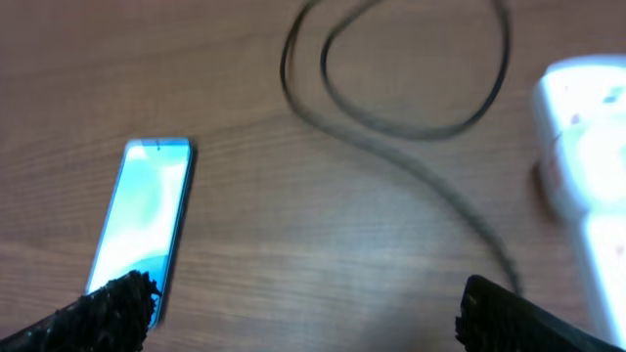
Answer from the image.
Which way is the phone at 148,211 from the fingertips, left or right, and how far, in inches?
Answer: For the phone at 148,211: 5.8 in left.
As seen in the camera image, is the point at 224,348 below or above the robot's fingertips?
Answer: The point at 224,348 appears below the robot's fingertips in the camera image.
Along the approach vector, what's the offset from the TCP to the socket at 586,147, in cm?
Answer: 9.6 cm in the pointing direction.
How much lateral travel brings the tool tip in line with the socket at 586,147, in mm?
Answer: From here, 155 mm right.
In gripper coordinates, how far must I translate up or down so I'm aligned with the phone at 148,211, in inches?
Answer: Move 3.0 in down.
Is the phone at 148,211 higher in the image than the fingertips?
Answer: Yes.
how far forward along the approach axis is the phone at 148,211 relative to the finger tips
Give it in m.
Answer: Approx. 0.170 m.
